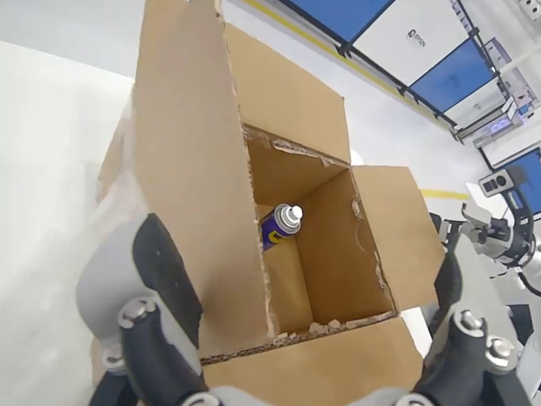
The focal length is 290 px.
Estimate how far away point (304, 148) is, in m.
0.39
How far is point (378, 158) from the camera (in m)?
2.50
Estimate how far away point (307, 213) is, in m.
0.51
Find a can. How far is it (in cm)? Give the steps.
Location: (279, 227)
Edge pixels: (271, 210), (287, 238)
Span in pixels = sqrt((287 - 271)**2 + (238 - 210)**2) = 32 px
True span ~ 4.3 cm
Distance = focal length * true span / span in pixels = 290 * 4.3 / 32 = 39.0 cm
